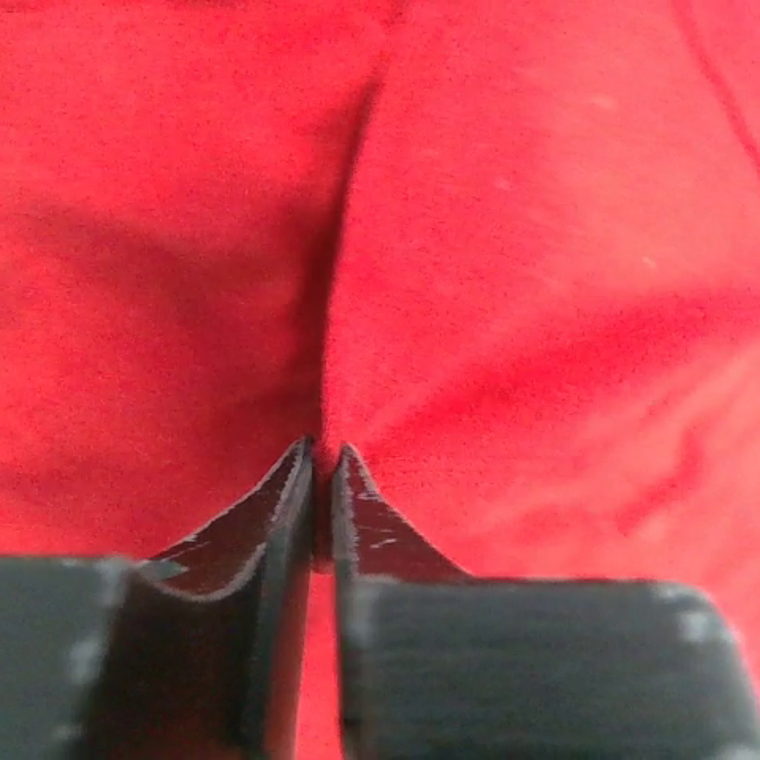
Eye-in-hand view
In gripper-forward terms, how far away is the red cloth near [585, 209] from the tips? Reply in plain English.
The red cloth lies ahead of the gripper tips, along the gripper axis, by 6.8 cm.
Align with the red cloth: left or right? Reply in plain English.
With the gripper as reference, the red cloth sits to the right.
